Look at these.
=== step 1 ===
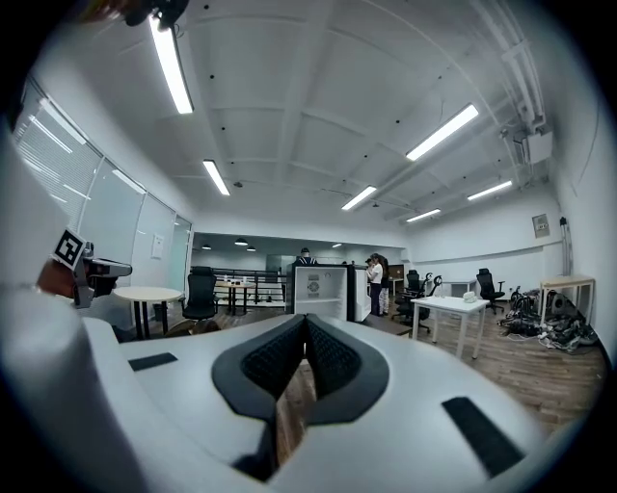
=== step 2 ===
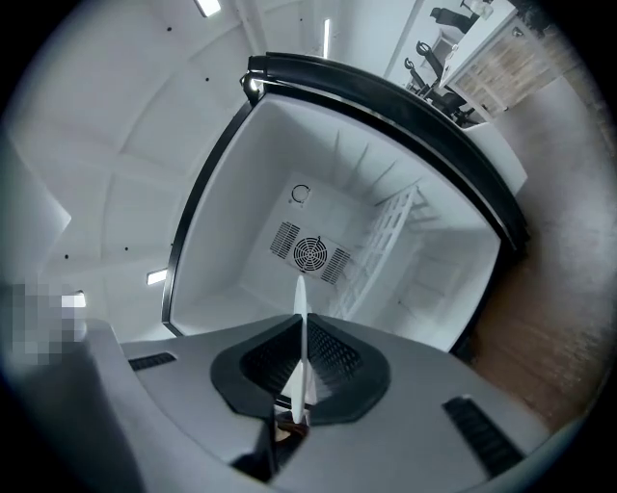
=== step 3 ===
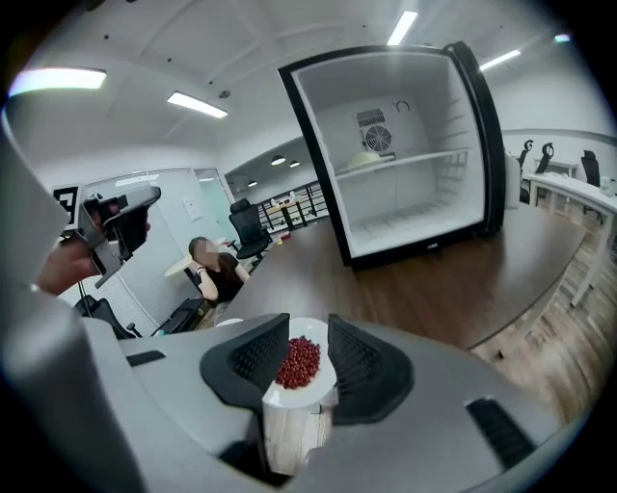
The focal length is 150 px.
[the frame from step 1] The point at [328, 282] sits 121 cm from the camera.
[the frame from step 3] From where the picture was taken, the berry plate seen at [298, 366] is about 18 cm away.
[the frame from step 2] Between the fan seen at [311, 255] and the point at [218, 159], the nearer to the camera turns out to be the point at [218, 159].
